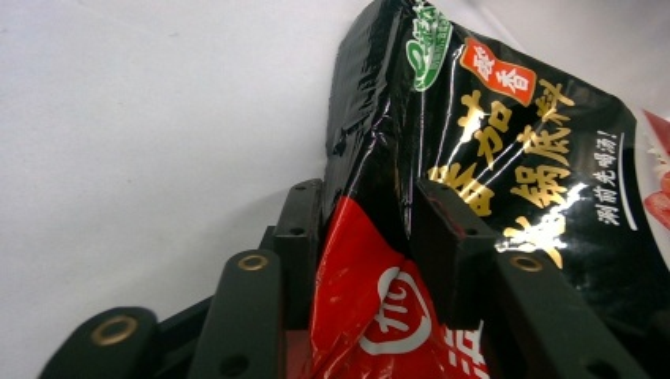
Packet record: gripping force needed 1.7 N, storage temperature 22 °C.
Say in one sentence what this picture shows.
A gripper with black jaws is closing on a glossy packet printed with Chinese writing.
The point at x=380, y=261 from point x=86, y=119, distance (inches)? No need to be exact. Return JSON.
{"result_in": 4}
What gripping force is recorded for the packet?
1.7 N
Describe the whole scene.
A black robotic gripper has its two jaws around the edge of a shiny black and red food packet. The packet has large gold Chinese characters, a green and white logo and a small red label on it. Behind it is a plain, pale background.
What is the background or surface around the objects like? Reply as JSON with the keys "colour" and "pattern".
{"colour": "white or pale grey", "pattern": "plain"}
